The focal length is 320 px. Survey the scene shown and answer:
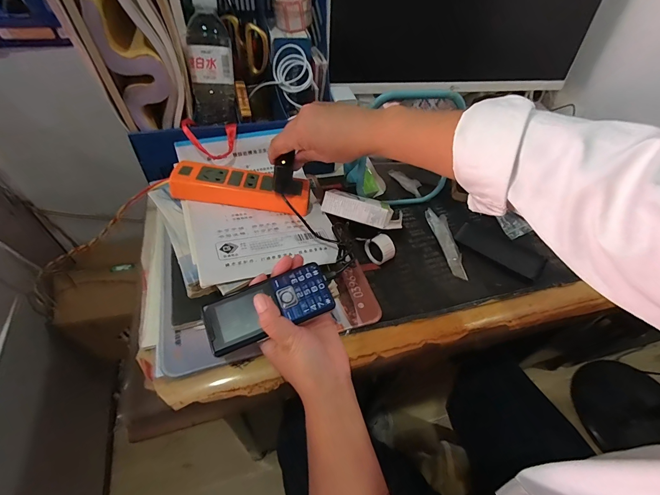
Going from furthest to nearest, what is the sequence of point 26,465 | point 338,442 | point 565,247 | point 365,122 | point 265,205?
point 26,465, point 265,205, point 365,122, point 338,442, point 565,247

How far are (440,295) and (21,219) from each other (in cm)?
91.4

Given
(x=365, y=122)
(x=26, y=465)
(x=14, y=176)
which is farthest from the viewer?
(x=14, y=176)

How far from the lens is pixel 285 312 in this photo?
1.054 ft

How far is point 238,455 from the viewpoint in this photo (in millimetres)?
983

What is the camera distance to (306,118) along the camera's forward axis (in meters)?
0.349

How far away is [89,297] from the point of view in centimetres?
75.4

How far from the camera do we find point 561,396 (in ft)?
3.549

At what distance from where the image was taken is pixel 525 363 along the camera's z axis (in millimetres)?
1249

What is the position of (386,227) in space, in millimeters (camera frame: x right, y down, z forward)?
(77, -27, 432)

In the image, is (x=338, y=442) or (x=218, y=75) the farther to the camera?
(x=218, y=75)

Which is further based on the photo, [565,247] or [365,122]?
[365,122]

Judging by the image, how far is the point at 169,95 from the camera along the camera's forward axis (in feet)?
1.427

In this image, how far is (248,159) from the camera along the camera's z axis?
0.487 m

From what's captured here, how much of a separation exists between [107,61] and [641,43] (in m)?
1.115

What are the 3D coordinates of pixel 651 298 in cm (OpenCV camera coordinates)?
(23.4, 3.7, 23.3)

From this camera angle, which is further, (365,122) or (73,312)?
(73,312)

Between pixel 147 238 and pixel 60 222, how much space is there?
56.0cm

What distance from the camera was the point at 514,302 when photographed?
422 millimetres

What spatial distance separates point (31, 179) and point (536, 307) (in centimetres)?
101.2

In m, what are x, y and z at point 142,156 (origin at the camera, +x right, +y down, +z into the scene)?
(-0.270, -0.131, 0.461)

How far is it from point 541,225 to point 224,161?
41.0cm

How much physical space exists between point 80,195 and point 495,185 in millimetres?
910
